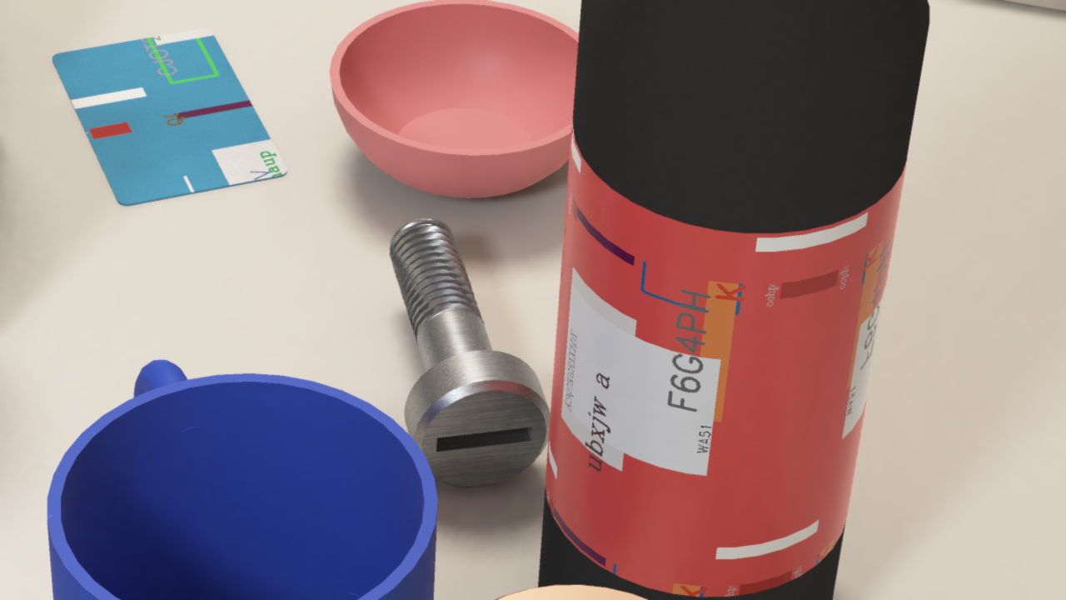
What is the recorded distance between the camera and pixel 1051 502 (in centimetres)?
75.6

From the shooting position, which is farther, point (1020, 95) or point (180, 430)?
point (1020, 95)

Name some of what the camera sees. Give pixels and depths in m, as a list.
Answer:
- bolt [464,382]: 0.726 m
- bowl [459,95]: 0.882 m

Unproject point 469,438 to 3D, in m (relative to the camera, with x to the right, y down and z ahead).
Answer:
(-0.017, 0.037, 0.739)

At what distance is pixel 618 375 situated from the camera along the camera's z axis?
0.632 m

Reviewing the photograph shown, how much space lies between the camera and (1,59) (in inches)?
35.28

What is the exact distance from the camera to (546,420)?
0.737 meters

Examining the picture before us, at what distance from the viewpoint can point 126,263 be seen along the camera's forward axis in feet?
2.680

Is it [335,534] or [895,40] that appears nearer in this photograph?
[895,40]

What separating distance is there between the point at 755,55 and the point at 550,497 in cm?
15.6

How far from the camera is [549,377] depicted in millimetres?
786

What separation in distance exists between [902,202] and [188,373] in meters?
0.233

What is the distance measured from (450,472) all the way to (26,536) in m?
0.113

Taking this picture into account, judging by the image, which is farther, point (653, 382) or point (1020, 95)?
point (1020, 95)

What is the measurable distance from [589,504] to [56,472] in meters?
0.128

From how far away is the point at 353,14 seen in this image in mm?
928

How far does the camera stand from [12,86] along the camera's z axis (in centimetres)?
88.5

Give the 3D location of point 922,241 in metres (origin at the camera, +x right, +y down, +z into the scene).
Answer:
(0.119, -0.018, 0.846)
